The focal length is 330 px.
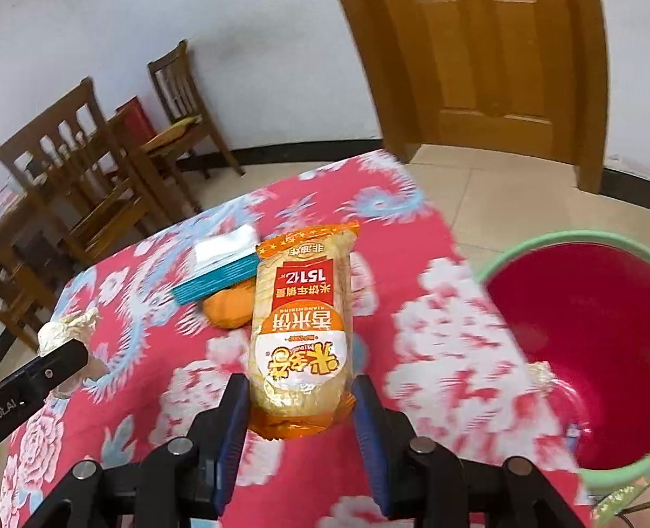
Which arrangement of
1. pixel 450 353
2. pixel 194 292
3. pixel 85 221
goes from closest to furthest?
pixel 450 353 → pixel 194 292 → pixel 85 221

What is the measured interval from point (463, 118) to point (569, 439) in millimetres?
1419

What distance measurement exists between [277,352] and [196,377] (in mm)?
165

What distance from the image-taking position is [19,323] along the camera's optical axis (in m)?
1.049

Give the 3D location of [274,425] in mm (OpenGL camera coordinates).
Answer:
(-18, -60, -111)

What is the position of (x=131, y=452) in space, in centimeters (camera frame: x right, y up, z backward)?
(-15.7, -15.2, -20.5)

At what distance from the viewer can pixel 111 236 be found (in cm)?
105.8

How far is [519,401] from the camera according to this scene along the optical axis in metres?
0.163

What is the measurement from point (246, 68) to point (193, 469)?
5.964 ft

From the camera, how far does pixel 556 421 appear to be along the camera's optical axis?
147 mm

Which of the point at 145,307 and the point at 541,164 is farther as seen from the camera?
the point at 541,164

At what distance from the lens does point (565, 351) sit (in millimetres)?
361

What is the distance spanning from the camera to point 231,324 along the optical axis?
267 mm

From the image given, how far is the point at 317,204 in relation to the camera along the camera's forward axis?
381mm

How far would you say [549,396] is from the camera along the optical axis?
1.200ft

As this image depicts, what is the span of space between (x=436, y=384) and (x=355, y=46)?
54.71 inches

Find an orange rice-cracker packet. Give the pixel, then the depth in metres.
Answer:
(302,320), 0.128 metres

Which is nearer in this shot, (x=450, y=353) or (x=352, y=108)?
(x=450, y=353)
